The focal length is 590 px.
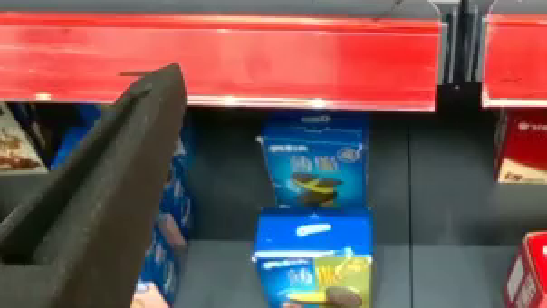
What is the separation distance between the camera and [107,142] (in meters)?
0.104

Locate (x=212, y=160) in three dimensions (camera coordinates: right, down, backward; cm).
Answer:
(-6.8, 0.6, -72.3)

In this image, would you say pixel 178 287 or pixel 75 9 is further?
pixel 178 287

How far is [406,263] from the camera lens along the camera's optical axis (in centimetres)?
62.3

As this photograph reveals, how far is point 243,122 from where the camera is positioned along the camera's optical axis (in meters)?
0.746

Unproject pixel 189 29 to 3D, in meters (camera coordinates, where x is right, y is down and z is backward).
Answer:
(-0.036, -0.055, -0.268)

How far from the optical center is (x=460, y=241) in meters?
0.625

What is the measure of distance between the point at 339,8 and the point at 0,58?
156 mm

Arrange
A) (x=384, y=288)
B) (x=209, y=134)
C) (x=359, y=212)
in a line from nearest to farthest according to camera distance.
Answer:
(x=359, y=212), (x=384, y=288), (x=209, y=134)

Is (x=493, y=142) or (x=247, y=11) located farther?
(x=493, y=142)

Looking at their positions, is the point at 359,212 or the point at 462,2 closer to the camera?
the point at 462,2

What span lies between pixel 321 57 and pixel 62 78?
0.121m

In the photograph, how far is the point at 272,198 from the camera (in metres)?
0.683

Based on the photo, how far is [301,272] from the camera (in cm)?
52.9

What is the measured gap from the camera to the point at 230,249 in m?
0.659

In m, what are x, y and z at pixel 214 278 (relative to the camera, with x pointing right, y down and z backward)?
(-0.058, 0.127, -0.645)

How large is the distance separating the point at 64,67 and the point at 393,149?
477mm

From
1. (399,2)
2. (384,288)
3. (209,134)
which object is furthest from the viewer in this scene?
(209,134)

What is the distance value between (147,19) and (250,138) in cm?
46.3

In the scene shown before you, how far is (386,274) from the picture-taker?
0.621 meters

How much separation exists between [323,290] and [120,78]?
0.334m

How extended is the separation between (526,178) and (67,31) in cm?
53.4

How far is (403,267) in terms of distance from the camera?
62.2 centimetres
